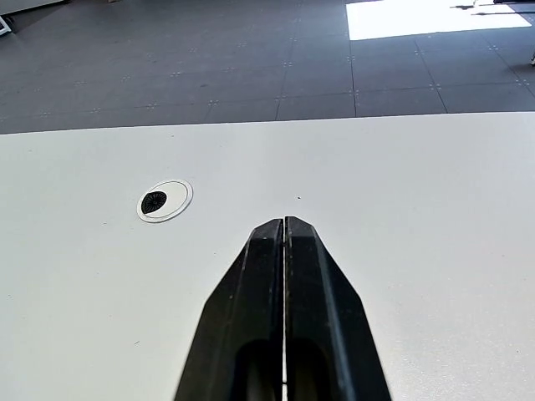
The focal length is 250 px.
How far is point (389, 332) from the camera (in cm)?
17.4
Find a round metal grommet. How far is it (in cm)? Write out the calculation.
Location: (168, 198)
Endpoints: (138, 214), (191, 187)
Size in pixels = sqrt((191 - 138)^2 + (214 - 187)^2) = 59 px
Real size: about 6.3 cm
Depth = focal length * real size / size in pixels = 250 * 6.3 / 59 = 26.7 cm
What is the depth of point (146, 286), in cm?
22.1
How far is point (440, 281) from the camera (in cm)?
18.9
